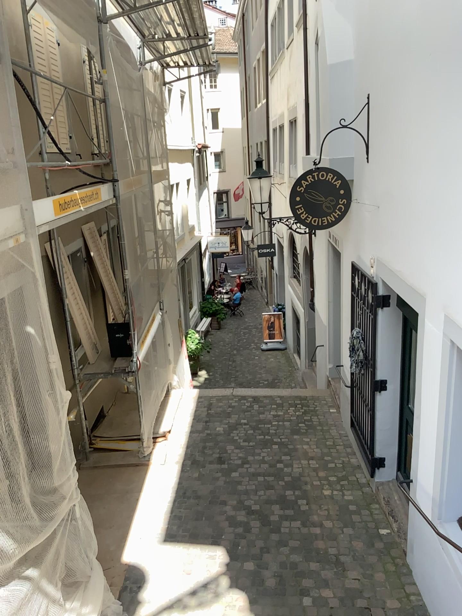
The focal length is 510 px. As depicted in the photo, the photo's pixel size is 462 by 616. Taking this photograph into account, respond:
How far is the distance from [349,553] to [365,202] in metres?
3.07

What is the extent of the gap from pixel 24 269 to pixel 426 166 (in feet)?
8.04

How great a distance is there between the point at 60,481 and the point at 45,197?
1872 millimetres

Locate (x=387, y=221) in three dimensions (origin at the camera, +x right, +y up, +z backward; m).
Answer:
(1.25, 0.68, -4.14)

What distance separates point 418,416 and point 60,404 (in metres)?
2.34

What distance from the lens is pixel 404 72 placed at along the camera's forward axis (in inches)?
139

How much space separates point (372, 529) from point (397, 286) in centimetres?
224

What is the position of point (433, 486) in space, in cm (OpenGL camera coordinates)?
(132, -118, -338)

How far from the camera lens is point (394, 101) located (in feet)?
12.4

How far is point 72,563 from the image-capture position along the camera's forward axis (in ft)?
11.3

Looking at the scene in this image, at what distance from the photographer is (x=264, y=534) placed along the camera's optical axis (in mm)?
4641

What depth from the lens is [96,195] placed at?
14.1 feet

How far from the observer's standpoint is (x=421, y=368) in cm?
345

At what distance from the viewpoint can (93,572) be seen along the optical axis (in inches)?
143

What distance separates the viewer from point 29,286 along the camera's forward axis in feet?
9.19

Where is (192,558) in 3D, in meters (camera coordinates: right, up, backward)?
(-0.33, -2.12, -4.33)

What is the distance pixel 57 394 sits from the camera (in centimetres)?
304

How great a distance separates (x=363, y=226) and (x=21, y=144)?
319cm
